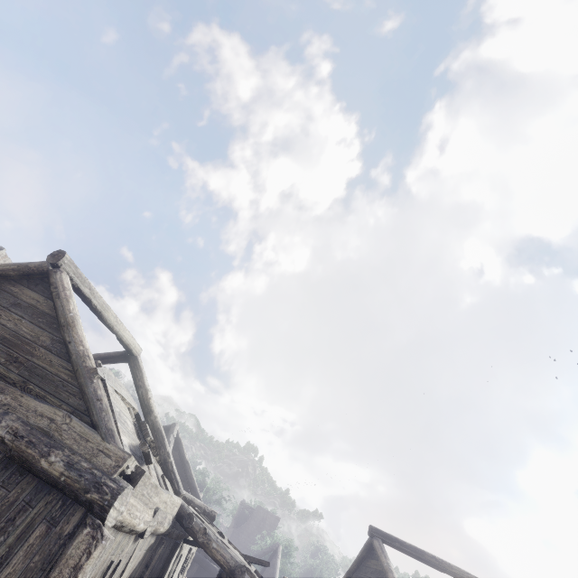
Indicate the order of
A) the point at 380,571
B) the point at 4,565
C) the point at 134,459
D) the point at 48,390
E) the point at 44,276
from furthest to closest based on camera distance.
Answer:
the point at 380,571 > the point at 44,276 > the point at 48,390 > the point at 134,459 > the point at 4,565

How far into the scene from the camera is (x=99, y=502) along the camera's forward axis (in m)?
4.39

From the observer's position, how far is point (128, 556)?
6020mm

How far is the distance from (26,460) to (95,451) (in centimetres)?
93

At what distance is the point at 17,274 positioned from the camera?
272 inches

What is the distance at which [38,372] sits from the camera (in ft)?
18.7

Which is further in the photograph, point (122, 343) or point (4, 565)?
point (122, 343)

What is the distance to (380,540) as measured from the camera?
1255 centimetres

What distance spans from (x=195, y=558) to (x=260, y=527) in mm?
27317

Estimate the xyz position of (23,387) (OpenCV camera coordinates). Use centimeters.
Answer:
(-506, 189, 551)

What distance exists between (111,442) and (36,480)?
1.05 metres

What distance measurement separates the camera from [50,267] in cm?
703

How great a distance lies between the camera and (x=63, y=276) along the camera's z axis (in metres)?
6.98

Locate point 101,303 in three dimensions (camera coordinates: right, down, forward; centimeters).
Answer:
(-556, 44, 858)

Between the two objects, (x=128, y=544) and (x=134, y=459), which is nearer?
(x=134, y=459)

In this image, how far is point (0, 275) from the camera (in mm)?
6863

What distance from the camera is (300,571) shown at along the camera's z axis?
49344 mm

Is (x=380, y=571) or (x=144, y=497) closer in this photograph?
(x=144, y=497)

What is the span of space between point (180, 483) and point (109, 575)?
10.5ft

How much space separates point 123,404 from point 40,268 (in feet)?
12.6

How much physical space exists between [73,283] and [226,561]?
27.9 ft

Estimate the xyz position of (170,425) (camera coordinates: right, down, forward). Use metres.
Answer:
(-7.30, 8.41, 17.77)

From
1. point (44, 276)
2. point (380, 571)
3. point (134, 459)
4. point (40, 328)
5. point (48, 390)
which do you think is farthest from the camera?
point (380, 571)
